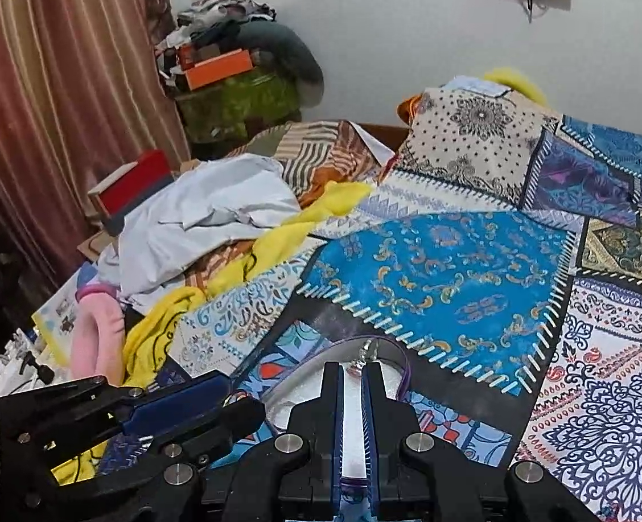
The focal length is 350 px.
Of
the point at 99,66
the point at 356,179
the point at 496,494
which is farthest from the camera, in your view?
the point at 99,66

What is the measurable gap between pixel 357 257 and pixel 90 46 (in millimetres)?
1777

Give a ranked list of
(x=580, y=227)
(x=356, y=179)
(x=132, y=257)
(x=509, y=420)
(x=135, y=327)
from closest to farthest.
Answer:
(x=509, y=420)
(x=580, y=227)
(x=135, y=327)
(x=132, y=257)
(x=356, y=179)

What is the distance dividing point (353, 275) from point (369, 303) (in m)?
0.03

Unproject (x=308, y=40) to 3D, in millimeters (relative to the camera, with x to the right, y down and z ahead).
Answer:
(-76, -1066, 1461)

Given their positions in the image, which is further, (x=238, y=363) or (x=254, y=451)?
(x=238, y=363)

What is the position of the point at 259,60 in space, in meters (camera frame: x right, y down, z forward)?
(-0.280, -0.879, 1.344)

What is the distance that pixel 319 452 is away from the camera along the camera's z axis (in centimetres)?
7.4

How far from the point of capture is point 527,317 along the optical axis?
0.24 m

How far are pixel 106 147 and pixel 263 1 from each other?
1049mm

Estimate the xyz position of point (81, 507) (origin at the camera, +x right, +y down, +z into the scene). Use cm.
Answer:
(-8.1, 7.7, 7.3)

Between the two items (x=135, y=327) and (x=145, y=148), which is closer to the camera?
(x=135, y=327)

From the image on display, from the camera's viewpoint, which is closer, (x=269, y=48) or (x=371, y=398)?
(x=371, y=398)

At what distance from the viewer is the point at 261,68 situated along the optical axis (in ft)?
4.56

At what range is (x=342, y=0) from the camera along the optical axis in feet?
4.05

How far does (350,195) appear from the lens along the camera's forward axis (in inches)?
22.00

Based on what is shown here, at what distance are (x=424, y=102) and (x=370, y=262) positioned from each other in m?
0.42

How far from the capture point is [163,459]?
10.7 centimetres

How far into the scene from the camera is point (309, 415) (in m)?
0.09

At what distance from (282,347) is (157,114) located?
1669mm

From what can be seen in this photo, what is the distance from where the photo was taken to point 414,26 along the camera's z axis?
3.839ft

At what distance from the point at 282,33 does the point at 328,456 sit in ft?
5.35

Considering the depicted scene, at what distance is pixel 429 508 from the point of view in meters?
0.06
